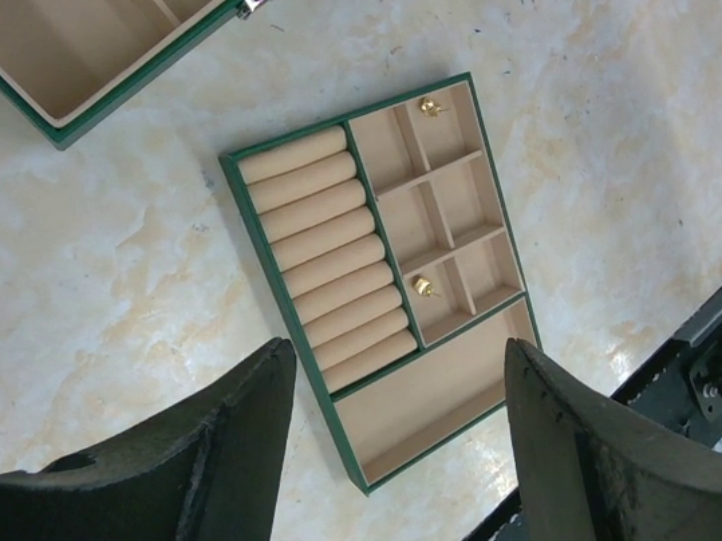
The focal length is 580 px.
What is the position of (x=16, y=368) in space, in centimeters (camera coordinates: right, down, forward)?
(-16.6, 4.8, 28.8)

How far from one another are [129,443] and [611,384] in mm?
455

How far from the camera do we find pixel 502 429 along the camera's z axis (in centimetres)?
42.1

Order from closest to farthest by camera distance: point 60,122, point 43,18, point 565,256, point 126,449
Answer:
point 126,449 < point 60,122 < point 43,18 < point 565,256

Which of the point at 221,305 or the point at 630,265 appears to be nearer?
the point at 221,305

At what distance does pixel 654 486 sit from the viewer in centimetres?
6.2

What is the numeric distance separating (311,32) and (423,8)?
2.99 inches

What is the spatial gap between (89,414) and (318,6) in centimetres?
25.1

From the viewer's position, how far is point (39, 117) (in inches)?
8.98

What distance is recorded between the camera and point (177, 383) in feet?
1.05

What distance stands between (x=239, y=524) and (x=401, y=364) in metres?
0.26

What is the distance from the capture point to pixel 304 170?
0.32 m

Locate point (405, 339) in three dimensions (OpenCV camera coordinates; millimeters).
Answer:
(28, 42, 353)

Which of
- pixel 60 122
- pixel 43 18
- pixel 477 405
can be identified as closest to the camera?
pixel 60 122

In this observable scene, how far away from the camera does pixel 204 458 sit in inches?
3.24

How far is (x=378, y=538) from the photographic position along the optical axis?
0.39 meters

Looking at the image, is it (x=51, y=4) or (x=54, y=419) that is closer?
(x=51, y=4)

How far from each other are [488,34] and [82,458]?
1.200 feet

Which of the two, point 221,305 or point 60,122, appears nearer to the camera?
point 60,122

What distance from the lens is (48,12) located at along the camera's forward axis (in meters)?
0.27

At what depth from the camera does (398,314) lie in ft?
1.15

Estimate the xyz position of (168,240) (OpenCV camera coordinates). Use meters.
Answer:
(-0.100, -0.016, 0.309)

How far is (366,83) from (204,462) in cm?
29.6
